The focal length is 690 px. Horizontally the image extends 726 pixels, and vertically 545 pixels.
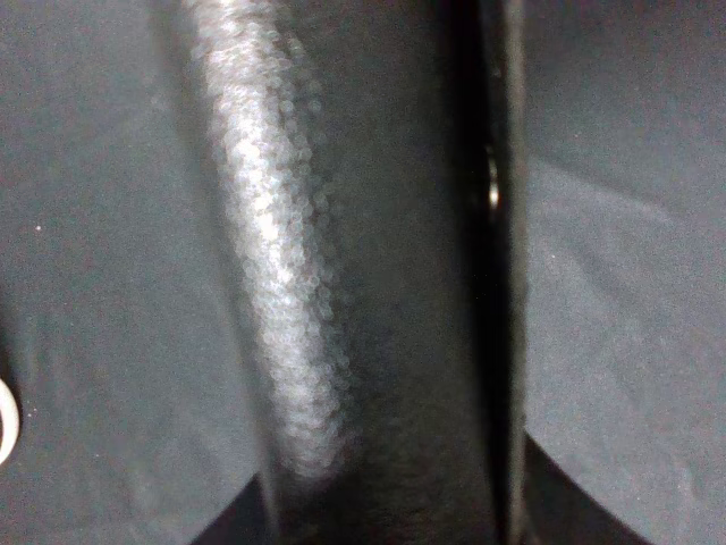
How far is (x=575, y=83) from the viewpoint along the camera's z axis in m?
0.277

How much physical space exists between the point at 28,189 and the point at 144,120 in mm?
70

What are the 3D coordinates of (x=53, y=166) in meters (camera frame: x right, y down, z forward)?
(-0.147, -0.049, 0.332)

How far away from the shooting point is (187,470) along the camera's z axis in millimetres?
332

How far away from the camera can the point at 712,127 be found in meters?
0.268

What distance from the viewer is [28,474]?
1.153 ft

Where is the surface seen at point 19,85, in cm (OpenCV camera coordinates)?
(-16.2, -8.7, 33.1)

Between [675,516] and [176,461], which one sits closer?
[675,516]

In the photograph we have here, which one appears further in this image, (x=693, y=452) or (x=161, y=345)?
(x=161, y=345)

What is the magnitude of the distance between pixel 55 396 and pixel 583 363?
0.251m

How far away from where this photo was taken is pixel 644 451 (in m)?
0.284

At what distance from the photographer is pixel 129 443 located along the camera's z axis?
1.106 ft

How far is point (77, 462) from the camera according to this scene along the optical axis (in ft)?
1.130

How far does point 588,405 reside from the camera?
0.288 meters

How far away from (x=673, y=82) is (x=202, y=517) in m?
0.281

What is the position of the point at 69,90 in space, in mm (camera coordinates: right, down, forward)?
(-136, -83, 326)

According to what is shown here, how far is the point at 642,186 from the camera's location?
0.276 meters

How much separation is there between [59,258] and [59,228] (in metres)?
0.014

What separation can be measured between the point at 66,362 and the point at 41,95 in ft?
0.421

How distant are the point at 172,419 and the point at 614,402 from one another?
200mm

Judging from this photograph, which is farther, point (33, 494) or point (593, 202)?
point (33, 494)
